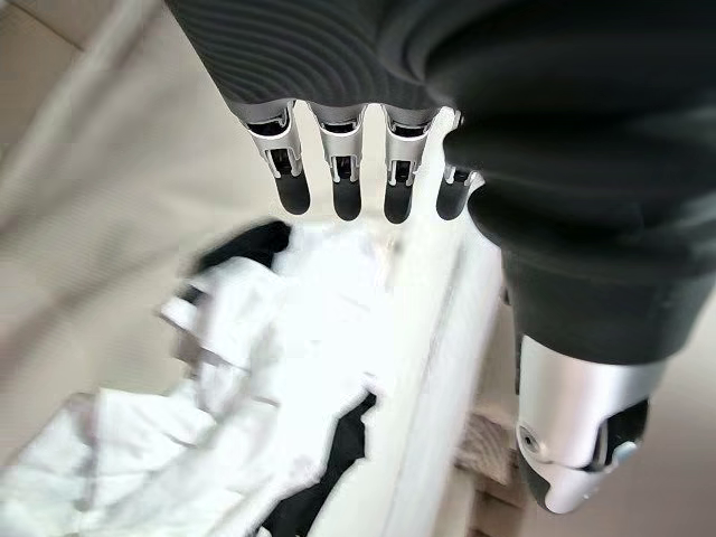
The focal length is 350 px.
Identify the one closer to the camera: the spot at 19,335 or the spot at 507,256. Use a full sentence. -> When the spot at 19,335 and the spot at 507,256 are compared by distance to the camera, the closer is the spot at 507,256.
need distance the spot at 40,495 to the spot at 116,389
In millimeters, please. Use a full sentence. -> From the spot at 40,495 to the spot at 116,389 it is 100 mm.
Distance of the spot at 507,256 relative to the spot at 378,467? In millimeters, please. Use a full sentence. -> The straight-line distance between the spot at 378,467 and the spot at 507,256 is 863 mm.
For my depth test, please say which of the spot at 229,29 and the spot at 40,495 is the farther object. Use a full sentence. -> Of the spot at 229,29 and the spot at 40,495, the one farther from the camera is the spot at 40,495.
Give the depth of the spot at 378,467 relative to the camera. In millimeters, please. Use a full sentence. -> The estimated depth of the spot at 378,467 from the camera is 826 mm.
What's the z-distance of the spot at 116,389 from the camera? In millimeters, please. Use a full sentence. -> The camera is separated from the spot at 116,389 by 320 mm.
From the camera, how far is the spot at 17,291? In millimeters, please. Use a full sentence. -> Looking through the camera, the spot at 17,291 is about 305 mm away.
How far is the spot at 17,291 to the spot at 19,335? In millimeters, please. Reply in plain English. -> Straight-line distance, the spot at 17,291 to the spot at 19,335: 38 mm.
